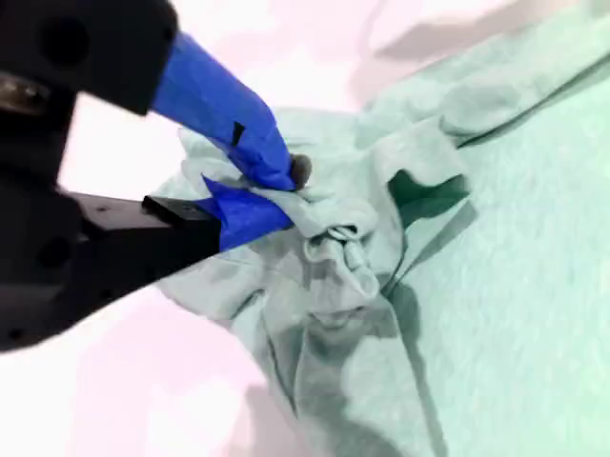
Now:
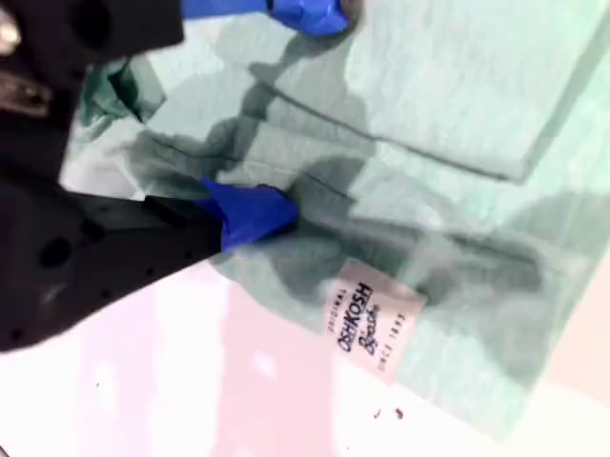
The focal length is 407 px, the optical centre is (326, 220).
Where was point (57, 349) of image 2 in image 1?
out of view
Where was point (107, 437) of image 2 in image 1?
out of view
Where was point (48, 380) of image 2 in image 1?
out of view
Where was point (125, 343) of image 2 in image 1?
out of view
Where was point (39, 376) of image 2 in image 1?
out of view
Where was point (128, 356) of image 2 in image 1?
out of view
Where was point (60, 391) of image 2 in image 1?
out of view
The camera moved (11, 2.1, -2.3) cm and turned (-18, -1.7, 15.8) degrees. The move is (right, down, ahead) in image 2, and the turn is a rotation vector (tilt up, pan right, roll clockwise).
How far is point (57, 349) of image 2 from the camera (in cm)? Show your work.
Same point in image 1: out of view, so can't triangulate
Estimated depth ~ 20.8 cm
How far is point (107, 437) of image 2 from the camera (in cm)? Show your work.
Same point in image 1: out of view, so can't triangulate
Estimated depth ~ 19.4 cm
